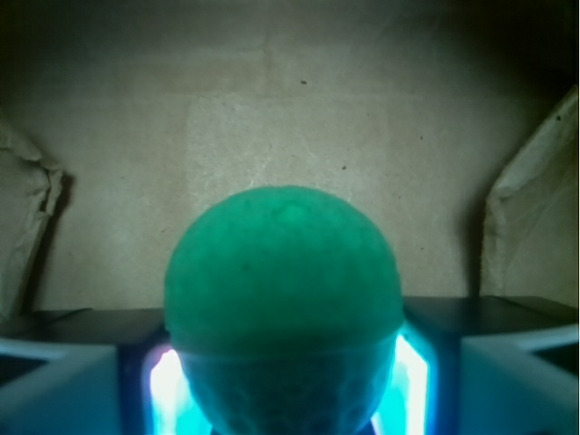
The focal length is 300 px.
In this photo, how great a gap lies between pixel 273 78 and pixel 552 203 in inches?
3.21

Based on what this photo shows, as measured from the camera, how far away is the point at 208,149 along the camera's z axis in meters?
0.08

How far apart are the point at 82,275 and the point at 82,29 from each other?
6.3 centimetres

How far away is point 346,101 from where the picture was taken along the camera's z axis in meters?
0.08

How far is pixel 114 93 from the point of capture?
0.252 feet

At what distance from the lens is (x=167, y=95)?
3.06 inches

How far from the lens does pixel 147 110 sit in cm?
7.7

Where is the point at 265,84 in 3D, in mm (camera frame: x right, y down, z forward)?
(-3, -37, 79)

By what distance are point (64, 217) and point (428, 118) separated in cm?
9.8

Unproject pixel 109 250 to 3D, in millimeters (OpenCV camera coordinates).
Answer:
(-41, 7, 72)

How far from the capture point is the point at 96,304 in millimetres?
69

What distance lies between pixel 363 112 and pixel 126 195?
6.6cm

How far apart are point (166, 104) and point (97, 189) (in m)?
0.03

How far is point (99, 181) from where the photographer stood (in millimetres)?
74

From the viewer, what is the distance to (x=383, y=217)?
0.08 metres

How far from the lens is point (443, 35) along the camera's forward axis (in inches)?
2.97

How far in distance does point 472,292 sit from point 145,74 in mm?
101

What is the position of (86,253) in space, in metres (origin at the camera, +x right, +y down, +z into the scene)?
(-0.046, 0.008, 0.071)
